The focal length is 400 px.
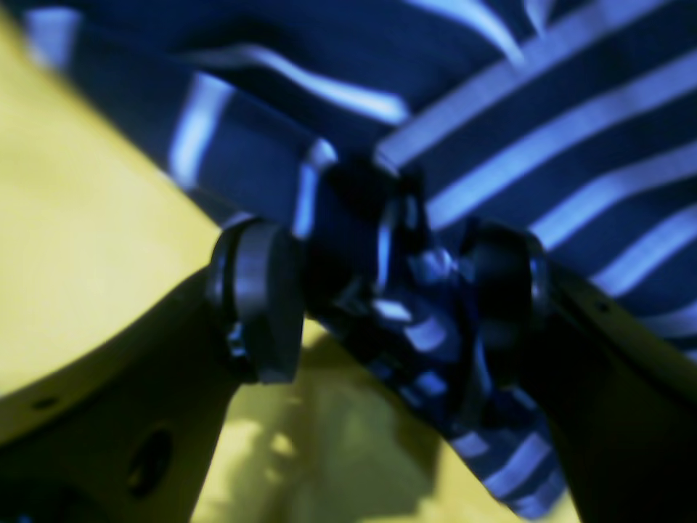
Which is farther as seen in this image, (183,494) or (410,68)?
(410,68)

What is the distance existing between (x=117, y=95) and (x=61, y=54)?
2.9cm

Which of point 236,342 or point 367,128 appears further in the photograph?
point 367,128

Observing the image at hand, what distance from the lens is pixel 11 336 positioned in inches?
6.62

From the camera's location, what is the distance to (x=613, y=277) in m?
0.137

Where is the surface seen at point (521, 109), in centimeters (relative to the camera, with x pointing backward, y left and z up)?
(-12.2, -5.5, 4.8)

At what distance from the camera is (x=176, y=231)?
0.506 feet

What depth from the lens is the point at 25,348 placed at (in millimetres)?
170

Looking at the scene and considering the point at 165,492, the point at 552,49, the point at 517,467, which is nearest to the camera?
the point at 165,492

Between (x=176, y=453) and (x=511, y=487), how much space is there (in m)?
0.162

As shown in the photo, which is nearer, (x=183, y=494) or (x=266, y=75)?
(x=183, y=494)

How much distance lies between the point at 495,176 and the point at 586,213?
0.121 ft

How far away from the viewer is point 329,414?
184 mm

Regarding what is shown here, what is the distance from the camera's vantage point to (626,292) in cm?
13.8

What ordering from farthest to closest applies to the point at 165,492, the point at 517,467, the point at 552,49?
the point at 517,467
the point at 552,49
the point at 165,492

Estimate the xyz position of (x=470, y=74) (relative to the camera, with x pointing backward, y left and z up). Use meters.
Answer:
(-0.119, -0.038, 0.057)

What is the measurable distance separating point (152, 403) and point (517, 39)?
131 mm

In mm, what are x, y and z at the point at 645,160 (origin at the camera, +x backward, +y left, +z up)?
(-126, -101, 35)

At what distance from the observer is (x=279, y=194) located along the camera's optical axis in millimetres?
124

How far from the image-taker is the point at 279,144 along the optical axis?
0.123 meters

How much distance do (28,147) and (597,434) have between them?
7.26 inches

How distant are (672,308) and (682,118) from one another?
0.069 m

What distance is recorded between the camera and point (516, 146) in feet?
0.410
